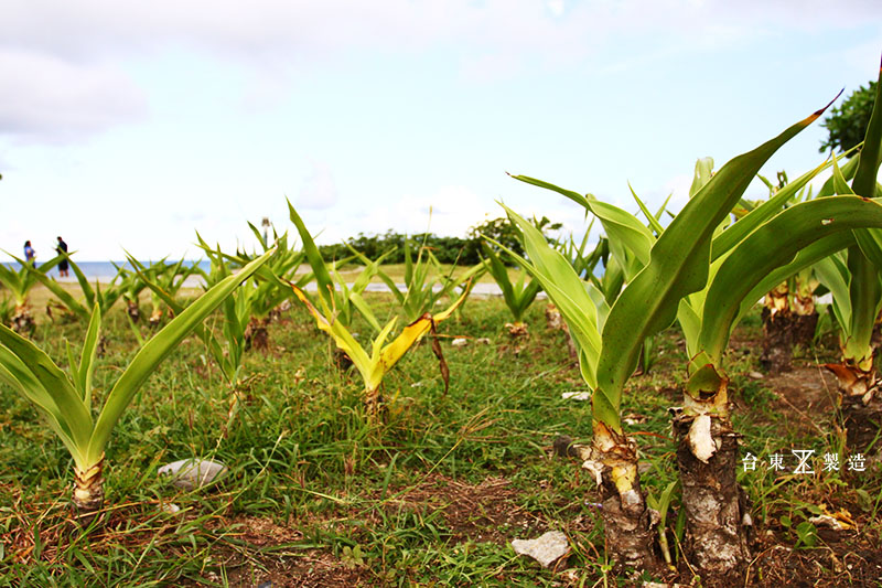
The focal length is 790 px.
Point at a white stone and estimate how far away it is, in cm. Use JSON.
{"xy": [193, 472], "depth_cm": 178.3}
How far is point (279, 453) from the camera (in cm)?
189.5
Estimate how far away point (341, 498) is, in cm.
174.0
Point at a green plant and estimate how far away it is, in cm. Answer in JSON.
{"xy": [641, 319], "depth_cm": 123.5}
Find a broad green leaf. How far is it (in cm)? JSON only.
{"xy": [671, 273], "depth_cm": 116.1}
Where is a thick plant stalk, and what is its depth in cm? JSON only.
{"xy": [711, 484], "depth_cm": 135.9}
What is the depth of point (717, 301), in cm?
130.4
